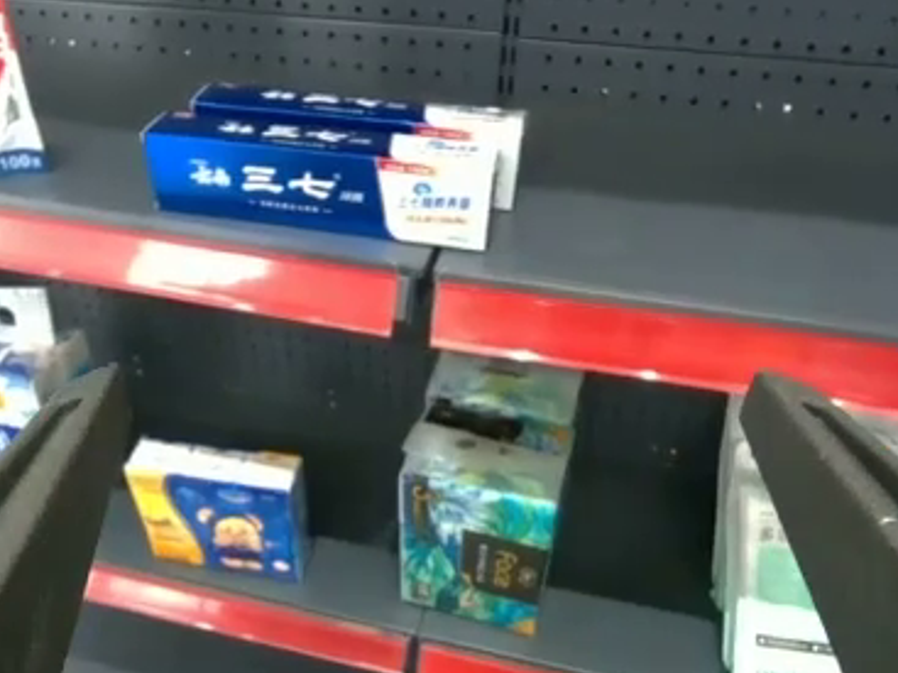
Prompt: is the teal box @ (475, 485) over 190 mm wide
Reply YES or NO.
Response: NO.

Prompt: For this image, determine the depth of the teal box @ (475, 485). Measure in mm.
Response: 650 mm.

